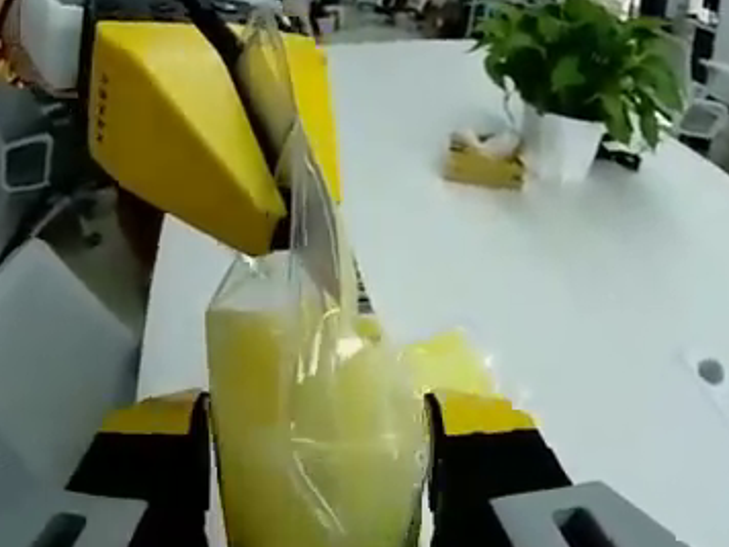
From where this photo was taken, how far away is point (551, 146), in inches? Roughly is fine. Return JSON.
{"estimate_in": 25}

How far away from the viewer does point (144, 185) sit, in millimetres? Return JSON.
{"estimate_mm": 68}

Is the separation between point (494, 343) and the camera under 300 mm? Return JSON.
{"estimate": false}

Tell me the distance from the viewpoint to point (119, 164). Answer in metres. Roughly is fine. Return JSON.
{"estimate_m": 0.07}

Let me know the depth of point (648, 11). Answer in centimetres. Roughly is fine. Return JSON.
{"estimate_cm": 379}

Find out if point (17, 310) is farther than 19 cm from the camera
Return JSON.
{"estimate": true}

